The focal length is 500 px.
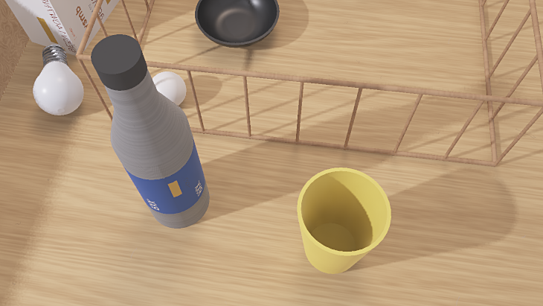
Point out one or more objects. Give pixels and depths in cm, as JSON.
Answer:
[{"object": "ball", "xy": [170, 86], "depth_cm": 52.0}, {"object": "bulb", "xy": [57, 83], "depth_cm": 50.9}, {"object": "bowl", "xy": [236, 13], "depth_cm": 60.8}, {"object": "bottle", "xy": [151, 135], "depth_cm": 34.7}]

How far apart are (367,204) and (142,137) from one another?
19.6 centimetres

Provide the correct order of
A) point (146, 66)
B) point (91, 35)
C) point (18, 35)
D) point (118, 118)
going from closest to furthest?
1. point (146, 66)
2. point (118, 118)
3. point (91, 35)
4. point (18, 35)

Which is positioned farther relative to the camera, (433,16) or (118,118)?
(433,16)

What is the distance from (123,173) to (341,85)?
24.3cm

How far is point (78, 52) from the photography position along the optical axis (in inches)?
17.35

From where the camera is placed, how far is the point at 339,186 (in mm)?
428

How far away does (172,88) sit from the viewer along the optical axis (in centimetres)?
52.0

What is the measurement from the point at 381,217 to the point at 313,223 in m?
0.084

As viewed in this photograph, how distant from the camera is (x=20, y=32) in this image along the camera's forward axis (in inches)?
36.04

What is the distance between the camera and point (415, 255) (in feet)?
1.559

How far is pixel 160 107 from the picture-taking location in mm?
343

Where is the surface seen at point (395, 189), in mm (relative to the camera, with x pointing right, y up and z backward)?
(123, -36, -506)

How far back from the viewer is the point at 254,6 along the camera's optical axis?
0.608m

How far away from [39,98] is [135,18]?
0.165m

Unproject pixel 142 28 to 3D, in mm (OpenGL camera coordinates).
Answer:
(-155, 149, -597)

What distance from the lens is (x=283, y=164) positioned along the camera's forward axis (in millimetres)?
519
